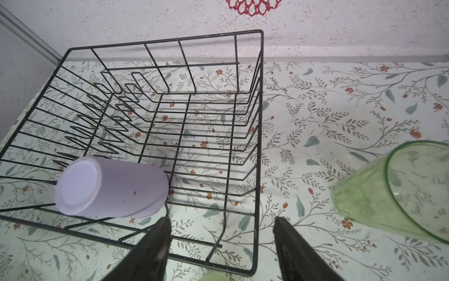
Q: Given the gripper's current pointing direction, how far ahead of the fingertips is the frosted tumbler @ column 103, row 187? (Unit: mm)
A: 71 millimeters.
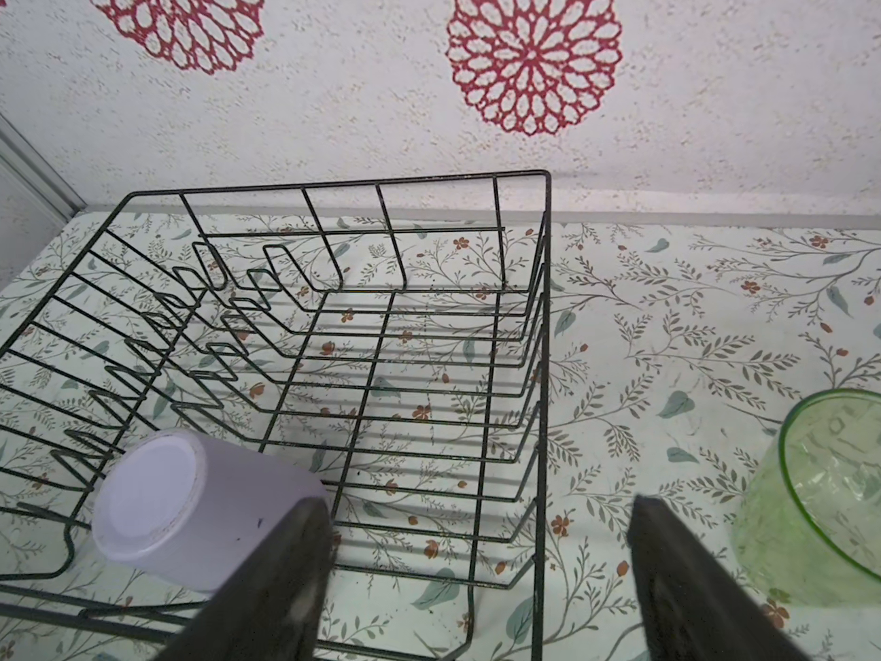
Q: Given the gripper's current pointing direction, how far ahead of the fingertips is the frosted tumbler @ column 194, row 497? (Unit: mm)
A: 95 millimeters.
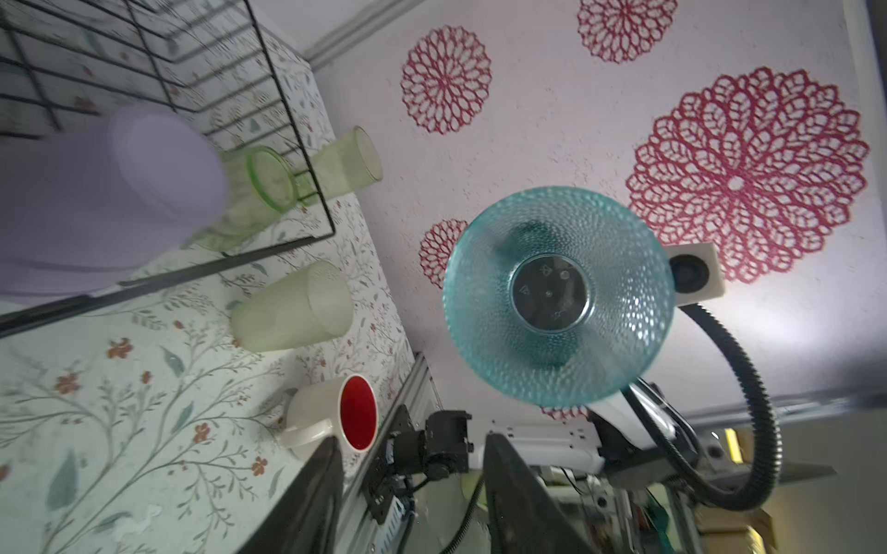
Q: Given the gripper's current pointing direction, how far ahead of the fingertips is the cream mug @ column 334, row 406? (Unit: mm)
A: 183 millimeters.
